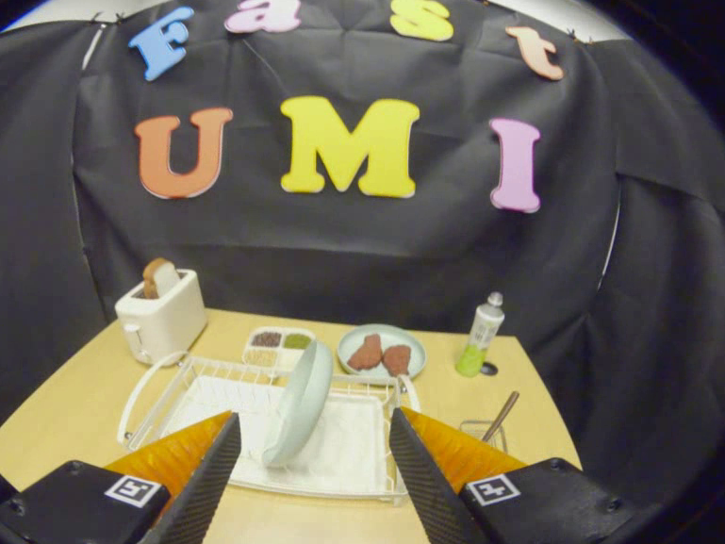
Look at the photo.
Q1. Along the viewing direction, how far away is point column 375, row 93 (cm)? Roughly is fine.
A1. 63 cm

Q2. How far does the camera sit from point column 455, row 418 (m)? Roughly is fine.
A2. 0.48 m

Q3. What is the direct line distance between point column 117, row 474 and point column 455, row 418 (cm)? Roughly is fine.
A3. 55 cm

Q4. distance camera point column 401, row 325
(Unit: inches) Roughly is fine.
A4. 34 in

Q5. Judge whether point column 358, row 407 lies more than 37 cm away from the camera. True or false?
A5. true

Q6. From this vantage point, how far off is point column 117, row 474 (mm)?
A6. 47 mm

